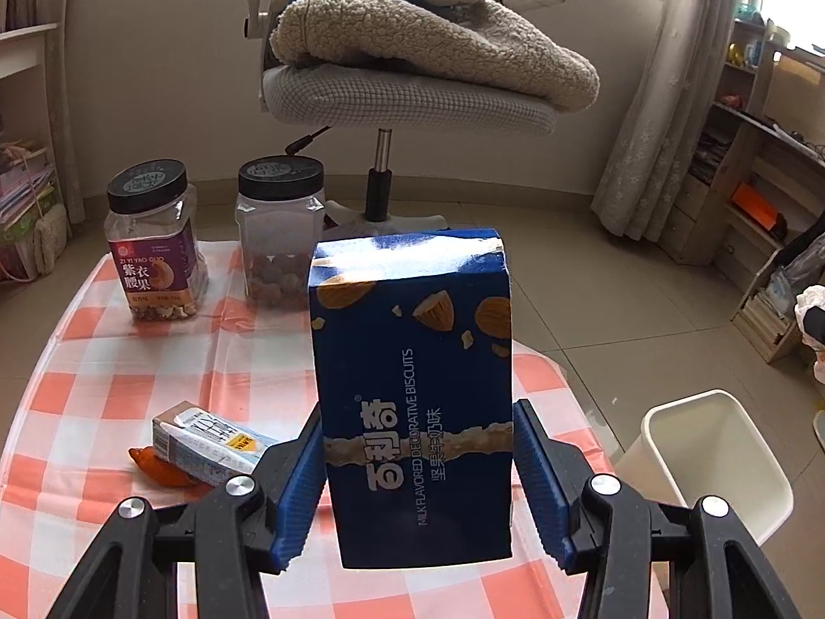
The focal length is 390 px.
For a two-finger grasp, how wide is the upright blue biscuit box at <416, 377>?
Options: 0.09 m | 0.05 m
0.05 m
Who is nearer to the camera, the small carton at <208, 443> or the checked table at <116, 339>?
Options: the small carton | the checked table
the small carton
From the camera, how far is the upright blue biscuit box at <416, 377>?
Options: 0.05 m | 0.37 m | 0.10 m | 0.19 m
0.10 m
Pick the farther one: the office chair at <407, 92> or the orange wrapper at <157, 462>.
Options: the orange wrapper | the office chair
the office chair
